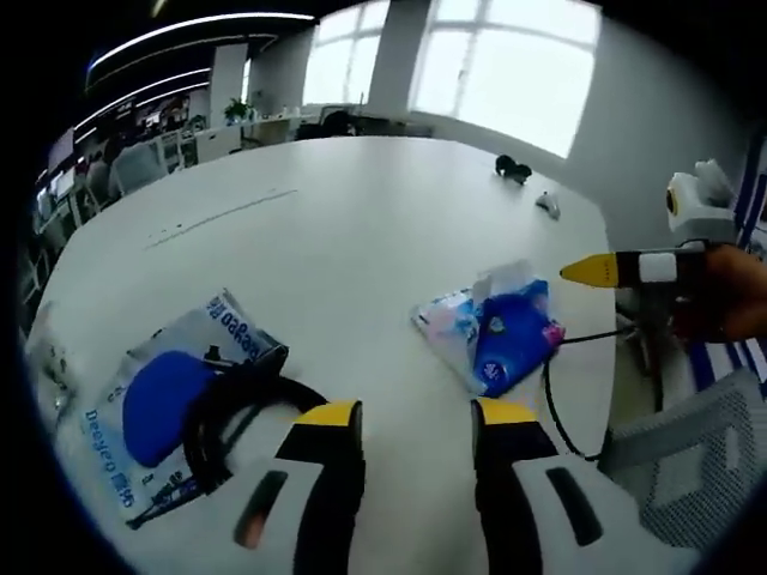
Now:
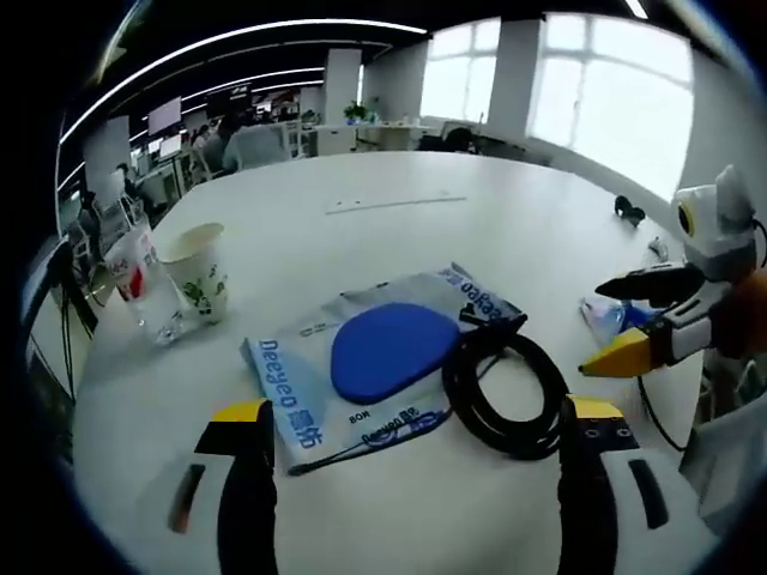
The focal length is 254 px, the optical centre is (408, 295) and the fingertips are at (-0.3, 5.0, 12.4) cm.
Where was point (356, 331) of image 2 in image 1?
[137, 391]
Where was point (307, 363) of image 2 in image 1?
[115, 428]
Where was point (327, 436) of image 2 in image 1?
[136, 497]
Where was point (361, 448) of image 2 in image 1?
[155, 509]
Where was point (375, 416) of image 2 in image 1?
[157, 479]
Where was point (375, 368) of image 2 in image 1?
[149, 430]
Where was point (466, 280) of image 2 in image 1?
[228, 310]
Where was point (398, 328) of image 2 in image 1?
[163, 384]
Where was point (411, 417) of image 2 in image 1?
[178, 481]
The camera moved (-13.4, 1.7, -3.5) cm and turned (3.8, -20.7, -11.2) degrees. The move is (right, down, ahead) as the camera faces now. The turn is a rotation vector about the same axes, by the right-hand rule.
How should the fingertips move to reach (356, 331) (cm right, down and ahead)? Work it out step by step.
Match in image 1: (137, 391)
Lens distortion: too large to triangulate
Estimated depth ≈ 19.8 cm
Right of the camera = (x - centre x) × depth / focal length = (356 - 408) × 19.8 / 254 = -4.1 cm
Down from the camera = (y - centre y) × depth / focal length = (331 - 295) × 19.8 / 254 = 2.8 cm
Offset = (right, down, depth) - fingertips = (-4.1, 2.8, 19.8) - (-0.3, 5.0, 12.4) = (-3.8, -2.2, 7.4) cm
If I closed now, would that point be between the fingertips? no
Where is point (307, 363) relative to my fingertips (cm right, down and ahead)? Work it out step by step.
Match in image 1: (115, 428)
Lens distortion: too large to triangulate
Estimated depth ≈ 17.4 cm
Right of the camera ≈ -7.5 cm
Down from the camera ≈ 5.0 cm
Offset = (right, down, depth) - fingertips = (-7.5, 5.0, 17.4) - (-0.3, 5.0, 12.4) = (-7.2, 0.0, 5.0) cm
If I closed now, would that point be between the fingertips? no
